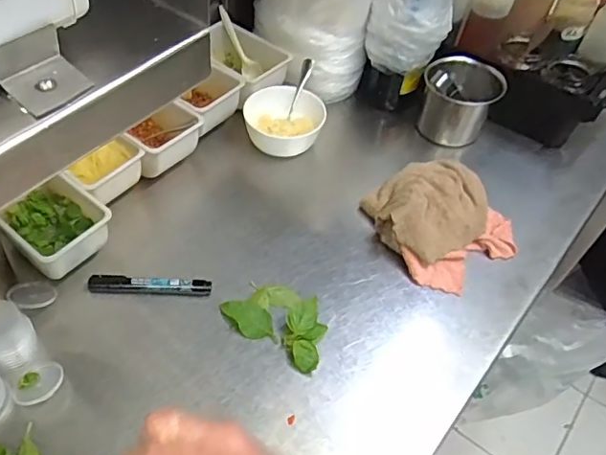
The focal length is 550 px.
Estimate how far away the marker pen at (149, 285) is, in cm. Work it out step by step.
Edge pixels: (87, 283), (212, 287)
Real span parallel to the image plane ≈ 13.7 cm
Apparent span = √((212 - 87)² + (287 - 283)²) = 125 px
Depth = focal length × real span / apparent span = 550 × 13.7 / 125 = 60.3 cm
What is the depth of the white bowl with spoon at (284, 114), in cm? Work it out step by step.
Edge pixels: (313, 60), (263, 153)
Real span parallel to the image plane ≈ 14.3 cm
Apparent span = √((313 - 263)² + (153 - 60)²) = 106 px
Depth = focal length × real span / apparent span = 550 × 14.3 / 106 = 74.2 cm
